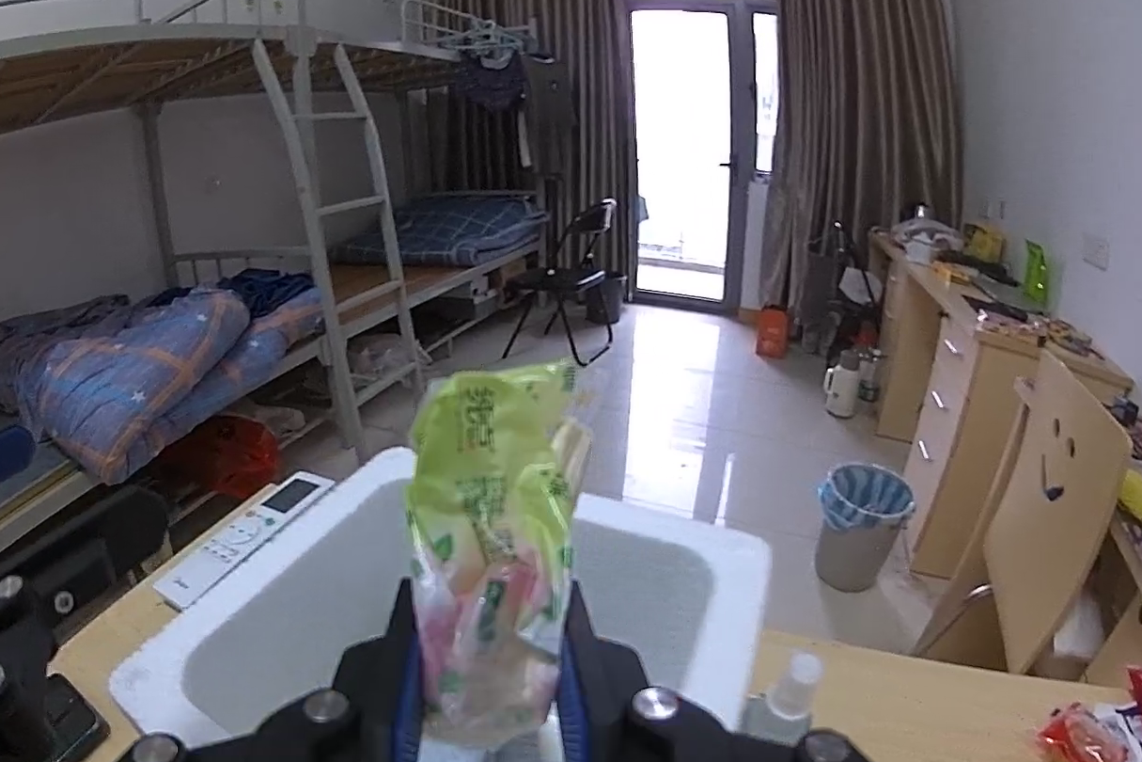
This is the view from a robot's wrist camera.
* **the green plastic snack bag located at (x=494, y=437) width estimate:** 3cm.
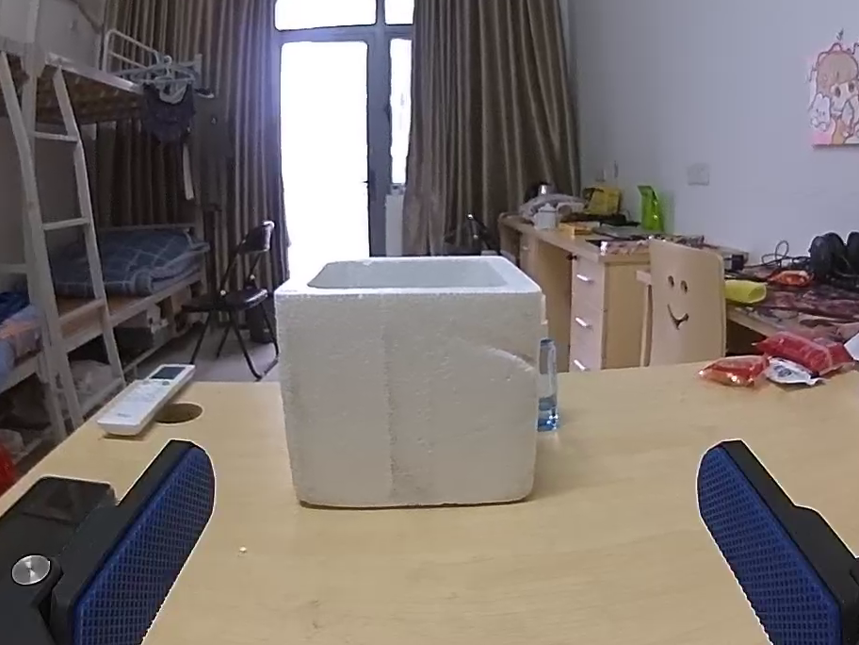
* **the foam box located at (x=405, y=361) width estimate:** 17cm.
